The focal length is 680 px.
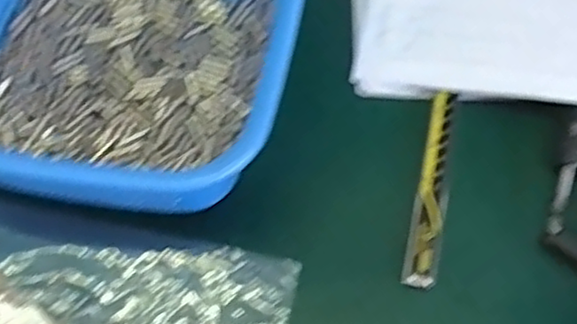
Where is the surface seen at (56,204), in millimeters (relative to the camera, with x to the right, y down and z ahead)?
(-133, 24, 393)

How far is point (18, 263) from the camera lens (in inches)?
14.98

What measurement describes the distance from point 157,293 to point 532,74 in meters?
0.271

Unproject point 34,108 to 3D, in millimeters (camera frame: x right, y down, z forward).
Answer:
(-152, -33, 409)

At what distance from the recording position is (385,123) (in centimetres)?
44.8

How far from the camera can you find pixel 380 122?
44.9 cm

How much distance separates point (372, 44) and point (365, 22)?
0.018 m

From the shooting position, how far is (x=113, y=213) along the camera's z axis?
1.286 feet

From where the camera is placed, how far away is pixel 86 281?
0.377 meters

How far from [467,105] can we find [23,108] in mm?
276

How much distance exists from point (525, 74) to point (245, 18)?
0.190 metres

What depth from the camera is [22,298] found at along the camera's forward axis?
1.211 ft

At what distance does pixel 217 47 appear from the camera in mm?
450

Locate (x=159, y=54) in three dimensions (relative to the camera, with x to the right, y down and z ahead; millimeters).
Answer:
(-84, -71, 444)

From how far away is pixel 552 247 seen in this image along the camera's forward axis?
0.393 m

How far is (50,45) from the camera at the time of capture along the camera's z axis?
1.443ft

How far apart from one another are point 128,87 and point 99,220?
0.284 ft

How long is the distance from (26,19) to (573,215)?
1.193ft
